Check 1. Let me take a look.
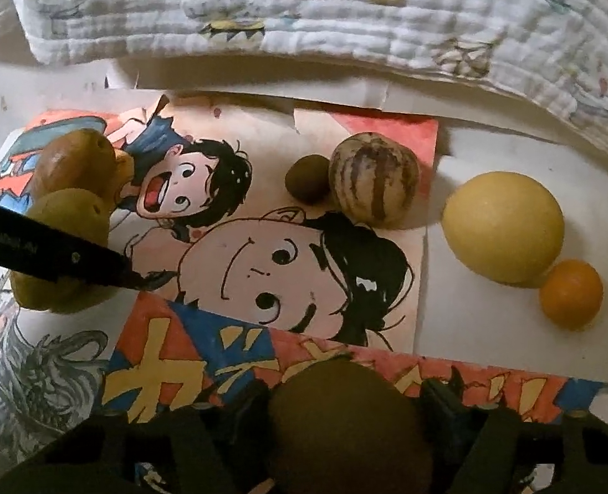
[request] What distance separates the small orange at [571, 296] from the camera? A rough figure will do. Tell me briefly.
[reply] Somewhere near 17 cm.
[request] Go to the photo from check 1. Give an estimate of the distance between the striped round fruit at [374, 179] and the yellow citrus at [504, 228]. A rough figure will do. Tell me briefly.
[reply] 7 cm
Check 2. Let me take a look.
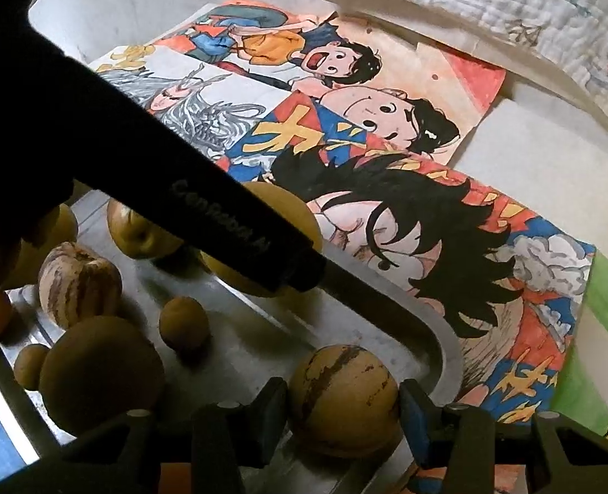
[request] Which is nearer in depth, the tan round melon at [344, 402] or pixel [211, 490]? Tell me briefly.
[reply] Pixel [211, 490] is closer.
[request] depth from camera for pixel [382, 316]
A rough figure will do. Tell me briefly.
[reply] The depth is 22 cm.
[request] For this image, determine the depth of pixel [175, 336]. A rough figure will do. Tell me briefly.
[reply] It's 20 cm away.
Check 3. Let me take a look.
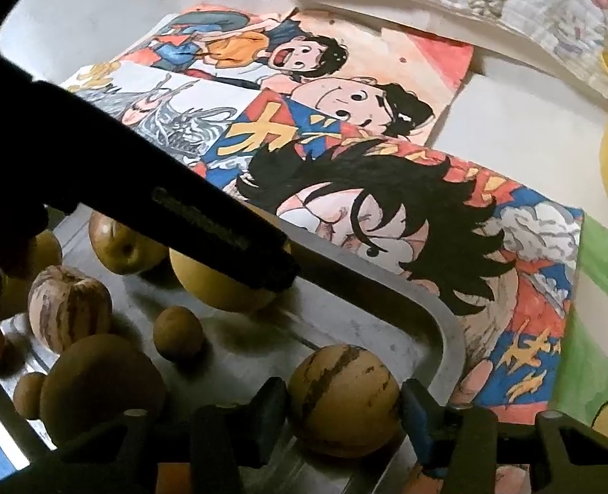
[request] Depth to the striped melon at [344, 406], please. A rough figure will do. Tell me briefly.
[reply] Somewhere near 12 cm.
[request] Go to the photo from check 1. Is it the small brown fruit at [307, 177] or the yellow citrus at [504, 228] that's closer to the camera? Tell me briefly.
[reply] The yellow citrus sits closer.
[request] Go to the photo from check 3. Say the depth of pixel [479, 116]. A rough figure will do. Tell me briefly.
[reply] Roughly 32 cm.
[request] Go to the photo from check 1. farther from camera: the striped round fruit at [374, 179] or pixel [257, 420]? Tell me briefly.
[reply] Looks like the striped round fruit at [374, 179].
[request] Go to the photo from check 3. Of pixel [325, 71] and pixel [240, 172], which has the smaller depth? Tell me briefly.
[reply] Pixel [240, 172], it seems.
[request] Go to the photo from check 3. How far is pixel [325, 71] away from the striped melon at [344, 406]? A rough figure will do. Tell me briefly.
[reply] 33 cm
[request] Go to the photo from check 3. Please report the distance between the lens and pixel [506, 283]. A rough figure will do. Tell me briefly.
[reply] About 22 cm from the camera.
